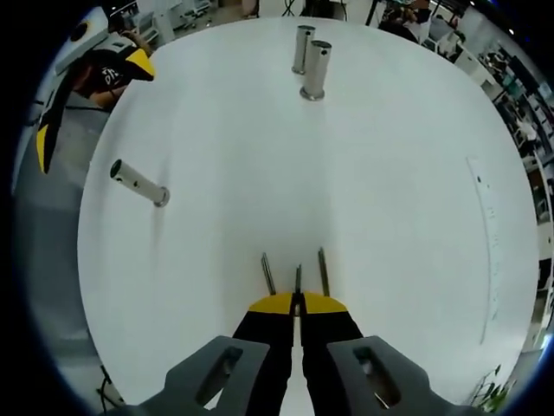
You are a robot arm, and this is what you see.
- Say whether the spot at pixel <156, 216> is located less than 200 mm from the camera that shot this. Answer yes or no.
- yes
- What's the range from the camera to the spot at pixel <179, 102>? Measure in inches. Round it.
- ~7 in
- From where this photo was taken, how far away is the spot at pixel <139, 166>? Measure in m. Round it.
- ~0.14 m
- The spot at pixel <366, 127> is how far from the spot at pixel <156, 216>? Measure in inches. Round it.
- ~9 in
